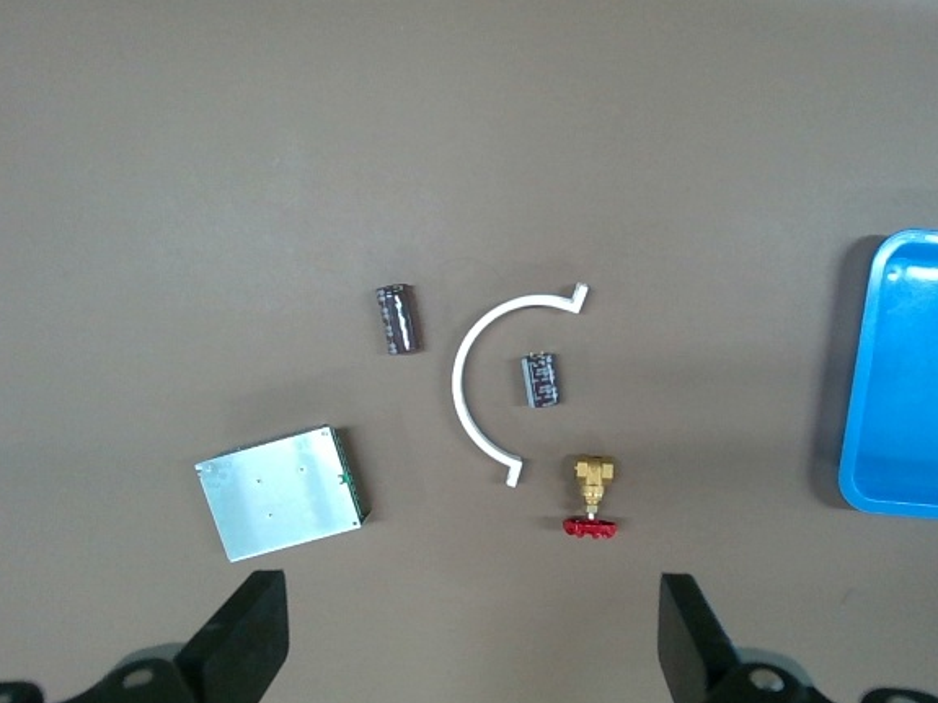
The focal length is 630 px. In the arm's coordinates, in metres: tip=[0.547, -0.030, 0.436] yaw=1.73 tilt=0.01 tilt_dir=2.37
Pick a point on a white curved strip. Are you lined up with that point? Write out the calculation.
White curved strip: at (537, 300)
Spot straight below the gripper: (497, 397)
Gap right in the image ~ 0.039 m
Gap up in the image ~ 0.091 m
Image right, in the arm's axes = (cos(yaw), sin(yaw)) = (cos(1.73), sin(1.73)) = (-0.159, 0.987)
Image up, in the arm's axes = (-sin(yaw), cos(yaw)) = (-0.987, -0.159)
Move = gap right * image right + gap up * image up = 0.039 * (-0.159, 0.987) + 0.091 * (-0.987, -0.159) = (-0.096, 0.024) m
New position = tip + move = (0.547, -0.030) + (-0.096, 0.024) = (0.451, -0.006) m
Distance to move = sqrt((-0.096)**2 + 0.024**2) = 0.099 m
Lined up (within 0.02 m)? 0.099 >= 0.02, so no
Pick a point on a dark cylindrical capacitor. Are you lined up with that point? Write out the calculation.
Dark cylindrical capacitor: at (397, 297)
Spot straight below the gripper: (497, 397)
Gap right in the image ~ -0.088 m
Gap up in the image ~ 0.096 m
Image right, in the arm's axes = (cos(yaw), sin(yaw)) = (cos(1.73), sin(1.73)) = (-0.159, 0.987)
Image up, in the arm's axes = (-sin(yaw), cos(yaw)) = (-0.987, -0.159)
Move = gap right * image right + gap up * image up = -0.088 * (-0.159, 0.987) + 0.096 * (-0.987, -0.159) = (-0.081, -0.102) m
New position = tip + move = (0.547, -0.030) + (-0.081, -0.102) = (0.466, -0.132) m
Distance to move = sqrt((-0.081)**2 + (-0.102)**2) = 0.130 m
Lined up (within 0.02 m)? 0.130 >= 0.02, so no
